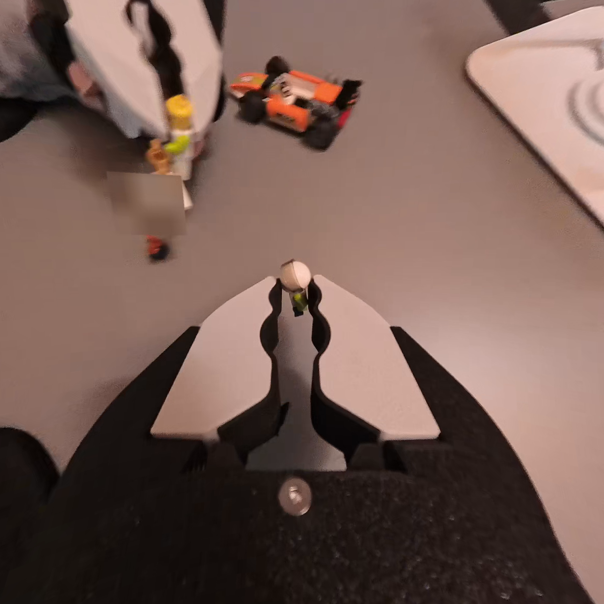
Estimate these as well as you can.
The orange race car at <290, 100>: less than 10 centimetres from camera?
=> No
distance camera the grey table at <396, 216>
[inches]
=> Approximately 8.3 inches
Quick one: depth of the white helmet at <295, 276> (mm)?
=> Approximately 115 millimetres
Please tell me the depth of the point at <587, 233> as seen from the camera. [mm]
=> Approximately 203 millimetres
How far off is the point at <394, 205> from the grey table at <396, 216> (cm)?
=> Approximately 1.0 centimetres
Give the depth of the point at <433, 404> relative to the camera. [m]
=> Approximately 0.071 metres
